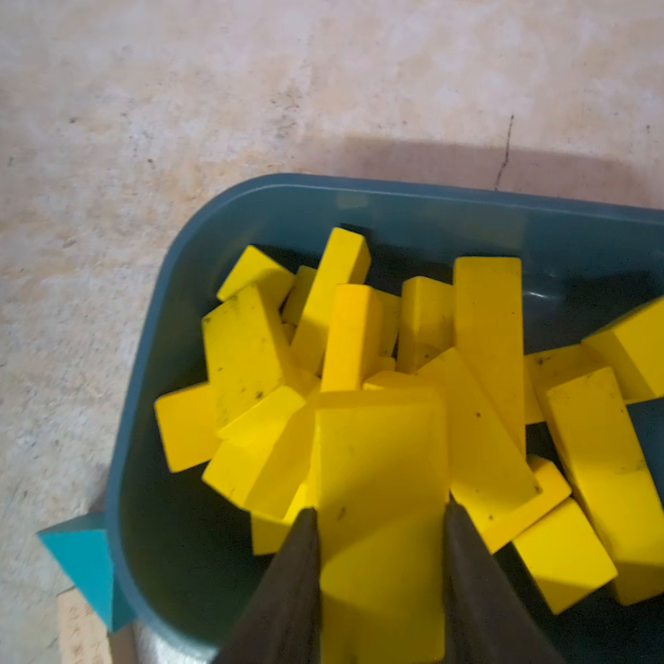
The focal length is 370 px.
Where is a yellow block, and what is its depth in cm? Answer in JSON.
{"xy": [561, 549], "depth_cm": 15.0}
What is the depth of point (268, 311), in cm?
15.7
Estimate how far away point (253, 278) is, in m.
0.17
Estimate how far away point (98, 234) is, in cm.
23.0
